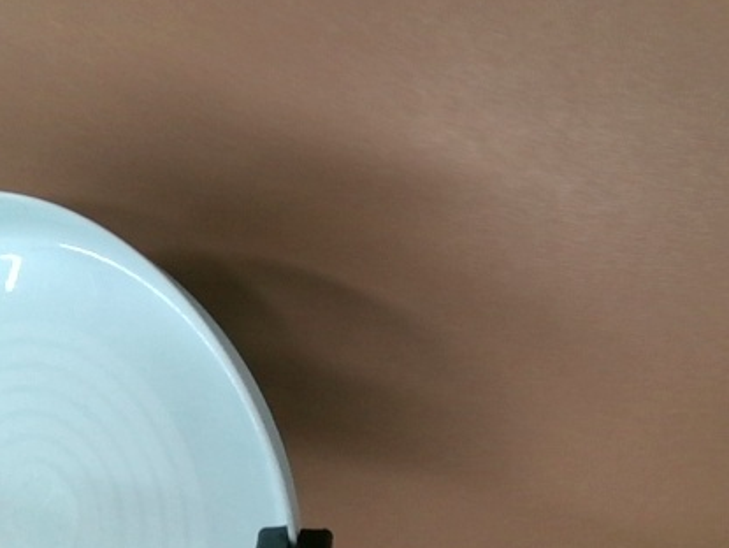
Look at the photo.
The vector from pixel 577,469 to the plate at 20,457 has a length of 18.1 centimeters.
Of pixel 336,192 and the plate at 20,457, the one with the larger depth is pixel 336,192.
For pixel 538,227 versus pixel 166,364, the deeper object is pixel 538,227.
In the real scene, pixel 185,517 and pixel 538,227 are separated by 14.2 centimeters, point to point.
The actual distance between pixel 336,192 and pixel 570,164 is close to 7.6 centimeters.
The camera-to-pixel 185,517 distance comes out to 16.7 centimeters.
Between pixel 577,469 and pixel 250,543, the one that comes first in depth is pixel 250,543.
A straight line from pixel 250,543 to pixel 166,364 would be 4.9 centimeters long.
